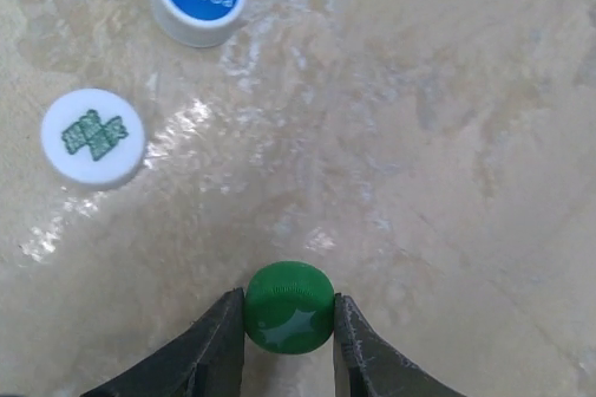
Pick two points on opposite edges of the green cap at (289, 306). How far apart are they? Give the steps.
True span ~ 2.9 cm
Opposite edges: (289, 261), (289, 353)
Apparent span = 353 - 261 = 92 px
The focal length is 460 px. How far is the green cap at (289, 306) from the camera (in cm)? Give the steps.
Distance = focal length * true span / apparent span = 460 * 2.9 / 92 = 14.5 cm
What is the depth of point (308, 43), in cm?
17.4
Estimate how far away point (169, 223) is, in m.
0.155
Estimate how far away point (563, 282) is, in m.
0.224
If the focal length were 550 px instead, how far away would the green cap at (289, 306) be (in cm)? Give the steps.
Distance = focal length * true span / apparent span = 550 * 2.9 / 92 = 17.3 cm
